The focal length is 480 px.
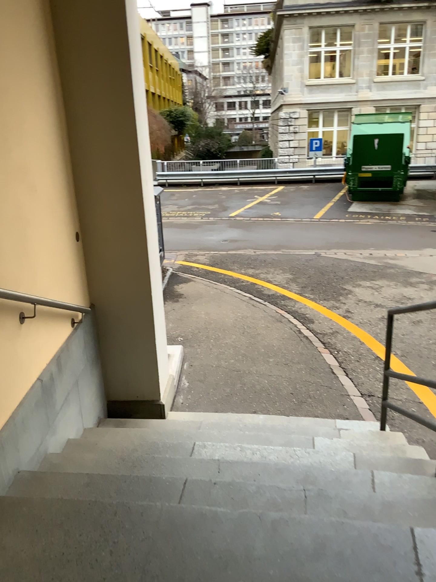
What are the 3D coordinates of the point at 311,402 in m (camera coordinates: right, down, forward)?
(0.80, 1.00, 4.08)

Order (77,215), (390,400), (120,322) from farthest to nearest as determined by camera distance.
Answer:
(390,400), (120,322), (77,215)

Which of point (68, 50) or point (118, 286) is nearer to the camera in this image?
point (68, 50)

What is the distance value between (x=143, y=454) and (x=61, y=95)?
226 cm

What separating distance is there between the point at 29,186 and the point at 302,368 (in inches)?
122

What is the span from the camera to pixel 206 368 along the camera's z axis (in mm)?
4742

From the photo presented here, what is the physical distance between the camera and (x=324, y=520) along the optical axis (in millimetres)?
1774

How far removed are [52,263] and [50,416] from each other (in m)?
0.87

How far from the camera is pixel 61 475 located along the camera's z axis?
7.21ft

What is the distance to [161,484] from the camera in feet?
6.77

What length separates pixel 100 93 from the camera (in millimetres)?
3119

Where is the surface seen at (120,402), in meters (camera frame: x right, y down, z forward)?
(-0.77, 0.94, 3.84)

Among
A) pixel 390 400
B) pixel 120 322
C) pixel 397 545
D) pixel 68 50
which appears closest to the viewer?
pixel 397 545

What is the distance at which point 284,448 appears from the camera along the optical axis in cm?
280

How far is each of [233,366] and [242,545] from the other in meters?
3.19

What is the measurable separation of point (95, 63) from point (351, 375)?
3.38 meters

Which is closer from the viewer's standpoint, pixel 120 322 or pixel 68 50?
pixel 68 50

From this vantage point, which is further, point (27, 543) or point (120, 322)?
point (120, 322)

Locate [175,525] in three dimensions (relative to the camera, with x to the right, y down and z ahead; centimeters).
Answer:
(-15, 84, 168)

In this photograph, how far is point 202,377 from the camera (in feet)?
15.0

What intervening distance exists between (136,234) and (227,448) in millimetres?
1575

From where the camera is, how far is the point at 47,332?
8.75 feet

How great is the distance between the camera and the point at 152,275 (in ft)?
11.5
